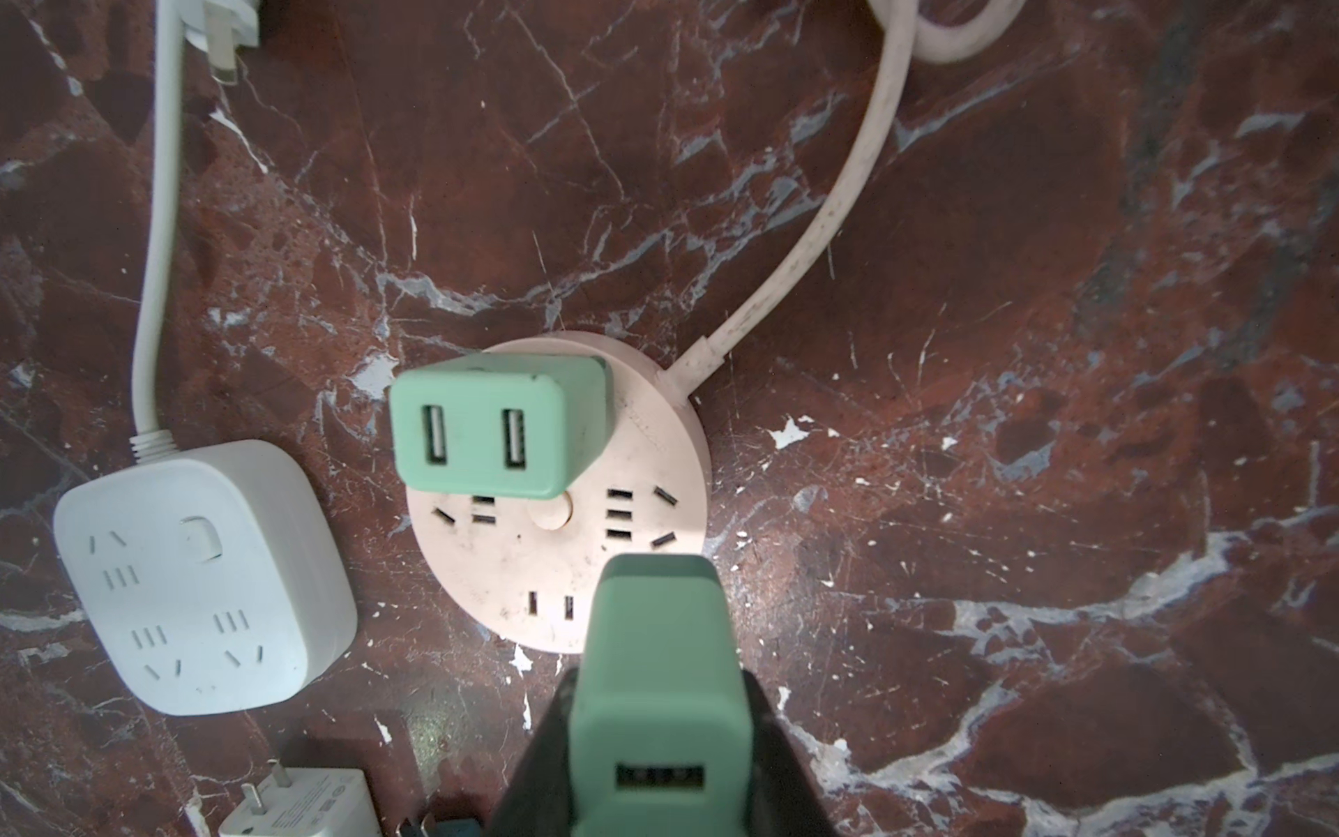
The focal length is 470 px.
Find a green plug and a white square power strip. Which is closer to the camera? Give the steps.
Green plug: at (662, 722), depth ≈ 6.5 cm
White square power strip: at (192, 542), depth ≈ 17.3 cm
Depths: 6.5 < 17.3
Closer: green plug
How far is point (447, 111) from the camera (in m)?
0.159
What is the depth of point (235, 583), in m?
0.176
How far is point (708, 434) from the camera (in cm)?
16.9
